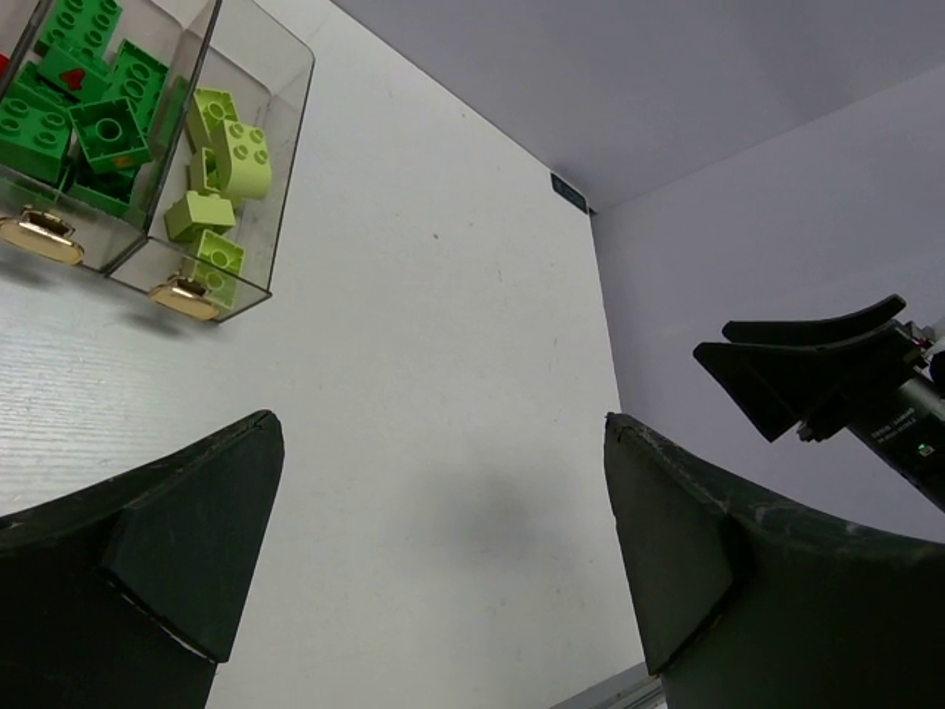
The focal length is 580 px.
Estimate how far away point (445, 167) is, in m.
0.666
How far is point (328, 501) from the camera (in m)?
0.437
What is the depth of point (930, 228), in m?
0.713
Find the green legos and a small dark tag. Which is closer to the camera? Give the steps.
Green legos: at (89, 124), depth ≈ 32.6 cm
Small dark tag: at (572, 194), depth ≈ 92.5 cm
Comparison: 32.6 < 92.5
Answer: green legos
